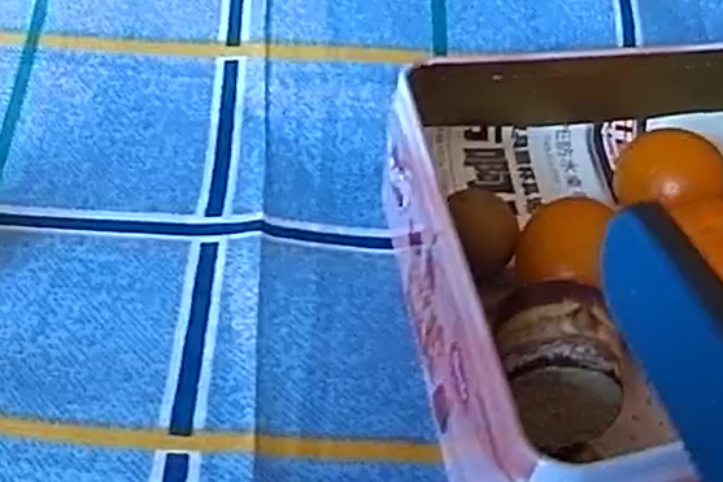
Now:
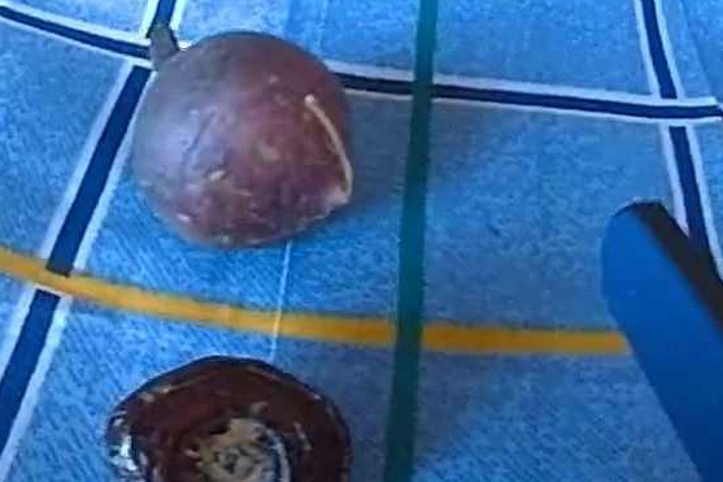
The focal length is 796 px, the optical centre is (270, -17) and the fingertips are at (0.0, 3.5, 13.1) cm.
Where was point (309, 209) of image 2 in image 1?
out of view
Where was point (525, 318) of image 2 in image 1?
out of view
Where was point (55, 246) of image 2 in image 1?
out of view
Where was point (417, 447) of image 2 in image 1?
out of view
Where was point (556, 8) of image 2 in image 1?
[123, 141]
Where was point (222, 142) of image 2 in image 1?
out of view
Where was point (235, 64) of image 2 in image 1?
out of view
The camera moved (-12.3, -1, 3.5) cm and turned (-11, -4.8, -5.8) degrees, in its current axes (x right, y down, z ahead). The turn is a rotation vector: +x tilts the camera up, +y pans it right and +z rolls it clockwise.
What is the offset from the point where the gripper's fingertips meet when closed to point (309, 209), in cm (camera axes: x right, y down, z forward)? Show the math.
Same point in image 1: out of view, so can't triangulate
Depth by eye ≈ 15.7 cm
Right of the camera = (x − centre x) × depth / focal length = (309 − 270) × 15.7 / 796 = 0.8 cm
Down from the camera = (y − centre y) × depth / focal length = (209 − (-17)) × 15.7 / 796 = 4.5 cm
From the fingertips = (right, down, depth) − fingertips = (0.8, 4.5, 15.7) − (0.0, 3.5, 13.1) = (0.8, 1.0, 2.6) cm
Is that point where the fingertips would close? no
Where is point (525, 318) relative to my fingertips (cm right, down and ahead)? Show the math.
Same point in image 1: out of view, so can't triangulate
Depth by eye ≈ 16.0 cm
Right of the camera ≈ 5.7 cm
Down from the camera ≈ 7.5 cm
From the fingertips = (right, down, depth) − fingertips = (5.7, 7.5, 16.0) − (0.0, 3.5, 13.1) = (5.7, 4.0, 2.9) cm
Is that point where the fingertips would close? no
